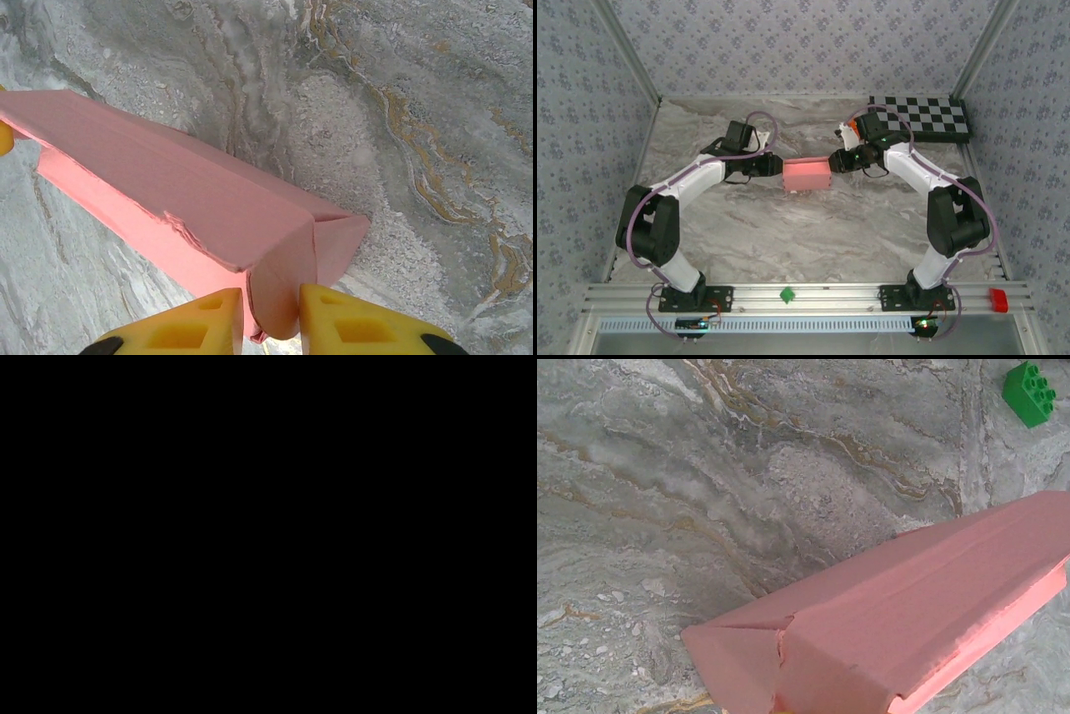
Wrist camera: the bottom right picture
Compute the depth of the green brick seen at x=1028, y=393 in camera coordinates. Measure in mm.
About 339 mm from the camera.

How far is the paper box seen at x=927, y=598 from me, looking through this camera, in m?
The paper box seen at x=927, y=598 sits about 0.108 m away.

